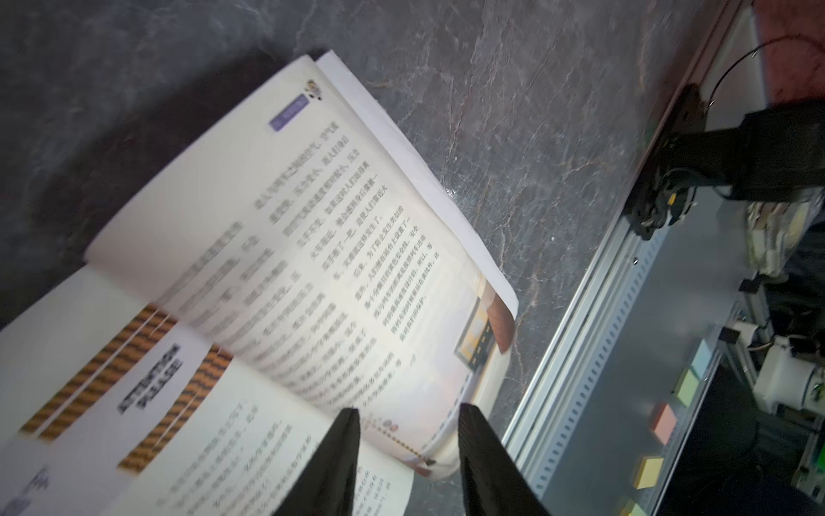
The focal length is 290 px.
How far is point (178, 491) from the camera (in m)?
0.154
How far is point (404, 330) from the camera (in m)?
0.188
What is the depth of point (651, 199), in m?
0.369
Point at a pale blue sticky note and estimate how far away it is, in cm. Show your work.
Location: (703, 355)
Opposite edges: (695, 374), (707, 344)
Apparent size = sqrt((707 - 695)^2 + (374 - 344)^2) = 32 px
Real size: about 5.8 cm
Distance from the camera = focal length * real size / apparent size = 290 * 5.8 / 32 = 52.6 cm
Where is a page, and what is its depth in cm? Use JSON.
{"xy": [282, 237], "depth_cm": 14.4}
